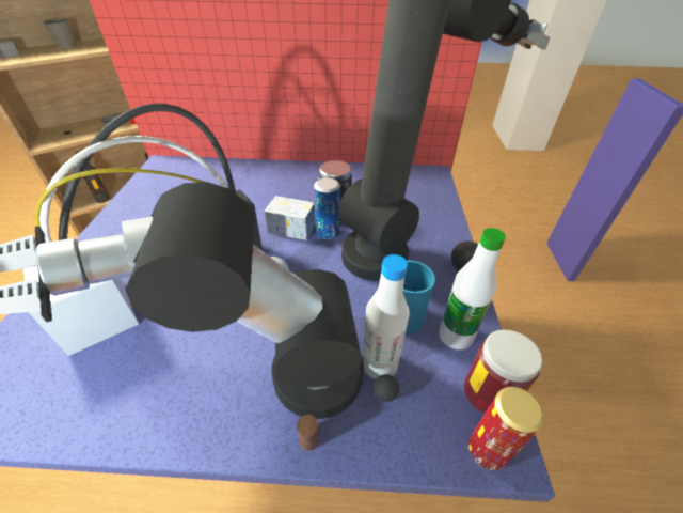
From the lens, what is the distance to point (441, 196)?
0.974 m

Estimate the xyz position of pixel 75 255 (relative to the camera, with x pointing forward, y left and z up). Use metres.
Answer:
(0.412, 0.300, 0.001)

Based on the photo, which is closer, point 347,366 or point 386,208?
point 347,366

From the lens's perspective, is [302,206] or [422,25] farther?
[302,206]

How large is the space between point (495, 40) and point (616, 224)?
187.5cm

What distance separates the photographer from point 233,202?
39.5 cm

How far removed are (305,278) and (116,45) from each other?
87.0 cm

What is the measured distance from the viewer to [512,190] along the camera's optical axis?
7.540 feet

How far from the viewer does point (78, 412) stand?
54.3cm

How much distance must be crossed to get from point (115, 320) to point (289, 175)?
588mm

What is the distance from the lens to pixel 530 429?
1.318 ft

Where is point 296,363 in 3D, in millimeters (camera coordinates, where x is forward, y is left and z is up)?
(448, 56, -132)

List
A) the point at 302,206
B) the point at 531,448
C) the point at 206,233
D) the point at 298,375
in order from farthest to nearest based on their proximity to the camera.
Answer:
the point at 302,206 → the point at 531,448 → the point at 298,375 → the point at 206,233

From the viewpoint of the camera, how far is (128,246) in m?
0.426

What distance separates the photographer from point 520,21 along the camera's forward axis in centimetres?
64.4

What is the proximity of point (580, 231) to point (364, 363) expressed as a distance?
150.9cm

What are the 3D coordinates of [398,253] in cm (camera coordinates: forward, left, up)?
(75.3, -11.8, 0.5)

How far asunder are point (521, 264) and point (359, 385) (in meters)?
1.538

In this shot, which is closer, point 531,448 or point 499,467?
point 499,467

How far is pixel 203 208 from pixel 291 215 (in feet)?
1.451

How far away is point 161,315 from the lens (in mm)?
356

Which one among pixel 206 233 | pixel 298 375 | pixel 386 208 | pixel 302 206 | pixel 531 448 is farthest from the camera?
pixel 302 206

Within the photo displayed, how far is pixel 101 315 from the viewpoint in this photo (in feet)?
1.982
